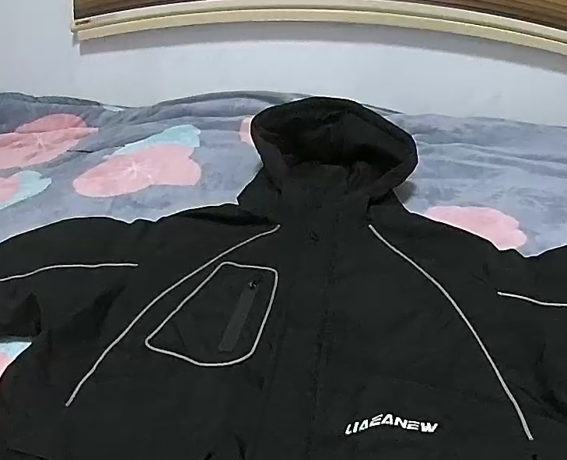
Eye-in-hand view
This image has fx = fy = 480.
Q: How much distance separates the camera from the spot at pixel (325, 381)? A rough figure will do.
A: 15 in
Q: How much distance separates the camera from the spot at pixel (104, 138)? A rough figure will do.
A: 38 in
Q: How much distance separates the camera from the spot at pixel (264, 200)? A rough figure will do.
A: 26 in
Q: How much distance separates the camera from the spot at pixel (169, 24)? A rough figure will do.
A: 38 in
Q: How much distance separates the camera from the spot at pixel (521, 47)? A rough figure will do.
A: 36 in
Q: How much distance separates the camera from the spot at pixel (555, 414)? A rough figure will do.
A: 13 in
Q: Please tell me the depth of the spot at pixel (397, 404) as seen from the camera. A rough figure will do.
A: 14 in
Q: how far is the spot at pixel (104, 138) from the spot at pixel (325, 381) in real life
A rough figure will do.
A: 31 in
